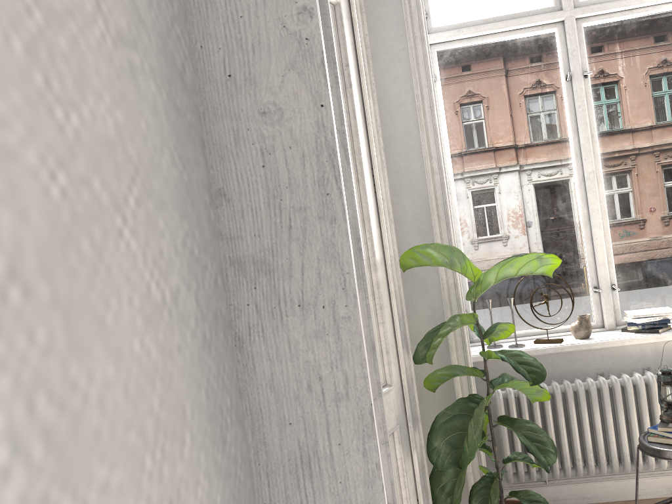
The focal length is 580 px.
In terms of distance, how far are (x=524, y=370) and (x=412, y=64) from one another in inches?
66.6

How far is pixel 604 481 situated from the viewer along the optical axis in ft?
11.0

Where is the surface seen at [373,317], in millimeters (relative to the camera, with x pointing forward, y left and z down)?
(2386, -155, 250)

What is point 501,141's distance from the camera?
3612 millimetres

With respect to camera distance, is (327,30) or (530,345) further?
(530,345)

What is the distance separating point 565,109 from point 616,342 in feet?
4.69

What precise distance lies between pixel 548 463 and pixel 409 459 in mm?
644

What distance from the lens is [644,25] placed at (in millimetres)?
3500

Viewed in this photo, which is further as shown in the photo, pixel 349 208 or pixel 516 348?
pixel 516 348

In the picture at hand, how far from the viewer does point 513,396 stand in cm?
324

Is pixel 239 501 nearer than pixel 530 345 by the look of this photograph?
Yes

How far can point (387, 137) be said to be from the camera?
3.19 meters

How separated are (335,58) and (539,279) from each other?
2.69 metres

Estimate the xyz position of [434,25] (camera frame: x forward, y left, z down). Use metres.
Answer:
(3.64, -0.61, -1.44)

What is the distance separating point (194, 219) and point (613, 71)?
391 cm

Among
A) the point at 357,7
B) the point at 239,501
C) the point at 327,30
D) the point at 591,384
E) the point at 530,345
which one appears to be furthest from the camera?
the point at 530,345

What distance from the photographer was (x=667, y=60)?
11.5 feet

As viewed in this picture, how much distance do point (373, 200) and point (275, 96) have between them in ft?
7.40

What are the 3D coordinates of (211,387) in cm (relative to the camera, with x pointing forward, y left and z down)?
(20, 4, 4)

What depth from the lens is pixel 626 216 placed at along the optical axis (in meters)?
3.54

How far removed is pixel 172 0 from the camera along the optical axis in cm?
22

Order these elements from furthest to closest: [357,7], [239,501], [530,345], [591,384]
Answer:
1. [530,345]
2. [591,384]
3. [357,7]
4. [239,501]

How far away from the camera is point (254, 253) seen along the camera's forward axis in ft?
0.75
